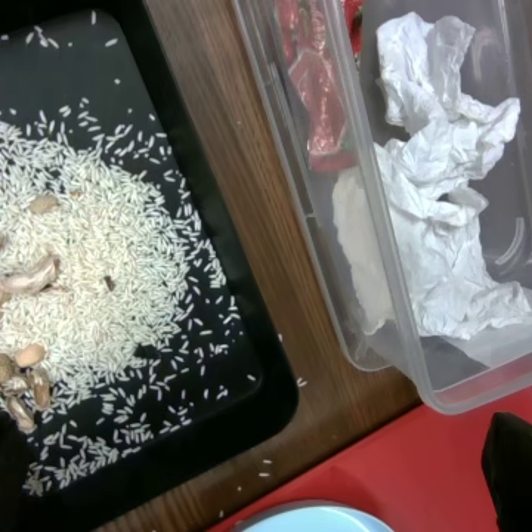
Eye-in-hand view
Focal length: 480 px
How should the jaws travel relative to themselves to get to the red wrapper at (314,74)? Right: 0.035 m, up: 0.050 m, forward: 0.235 m
